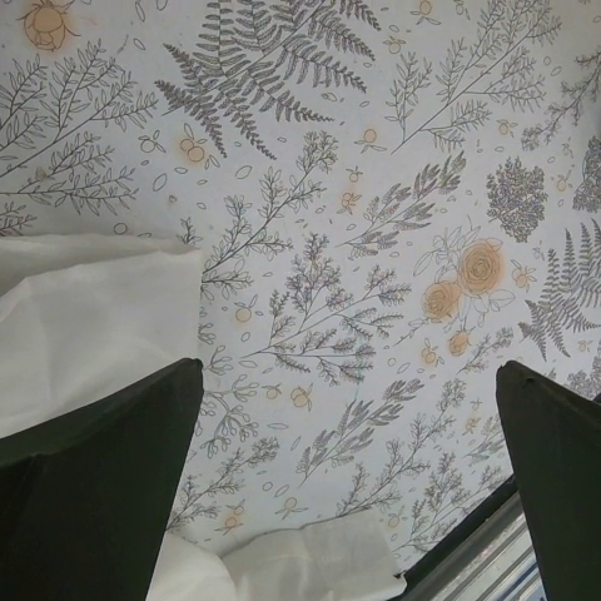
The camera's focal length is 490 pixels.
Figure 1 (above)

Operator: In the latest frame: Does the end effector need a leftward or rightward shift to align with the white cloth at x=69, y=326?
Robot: Left.
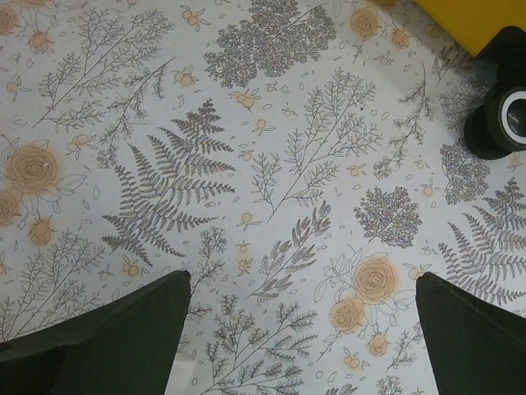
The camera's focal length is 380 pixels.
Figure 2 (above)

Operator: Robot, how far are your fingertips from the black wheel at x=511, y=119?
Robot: 272 millimeters.
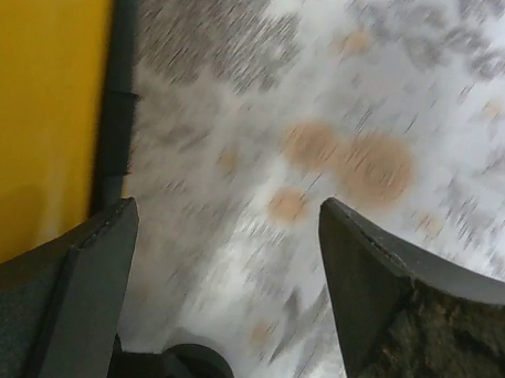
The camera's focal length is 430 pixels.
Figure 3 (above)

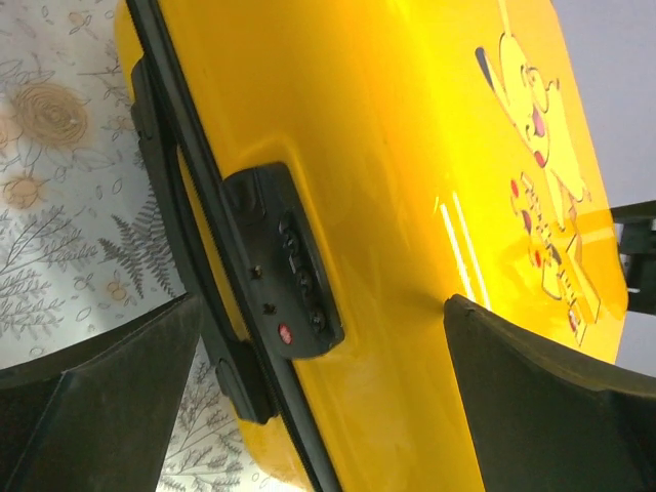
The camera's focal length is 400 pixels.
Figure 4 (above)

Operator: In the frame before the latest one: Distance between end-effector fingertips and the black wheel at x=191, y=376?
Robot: 133 millimeters.
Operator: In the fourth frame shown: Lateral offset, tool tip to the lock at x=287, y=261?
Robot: 13 millimeters to the left.
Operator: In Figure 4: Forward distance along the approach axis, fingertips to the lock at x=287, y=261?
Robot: 15 millimeters.
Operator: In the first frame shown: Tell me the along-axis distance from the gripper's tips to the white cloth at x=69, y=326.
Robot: 55 millimeters.
